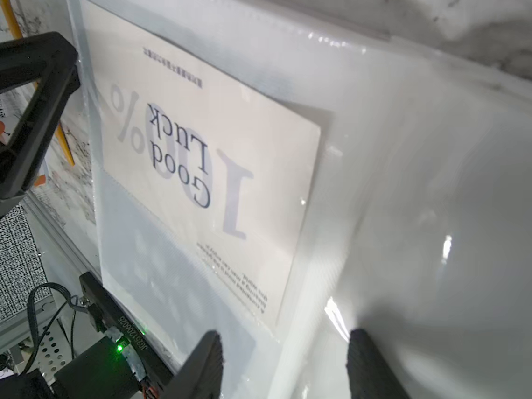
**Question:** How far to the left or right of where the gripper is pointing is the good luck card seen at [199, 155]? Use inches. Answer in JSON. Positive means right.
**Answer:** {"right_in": -1.4}

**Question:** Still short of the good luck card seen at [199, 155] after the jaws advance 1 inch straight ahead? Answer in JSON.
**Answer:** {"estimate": true}

